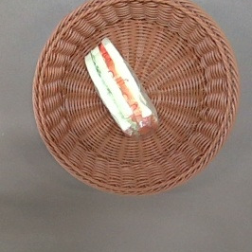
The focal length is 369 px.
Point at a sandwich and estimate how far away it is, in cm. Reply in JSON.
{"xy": [118, 90], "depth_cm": 47.4}
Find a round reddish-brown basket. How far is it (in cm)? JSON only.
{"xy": [72, 147], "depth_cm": 58.0}
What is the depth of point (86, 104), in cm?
57.3
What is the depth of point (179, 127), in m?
0.573
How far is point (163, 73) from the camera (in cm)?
54.1
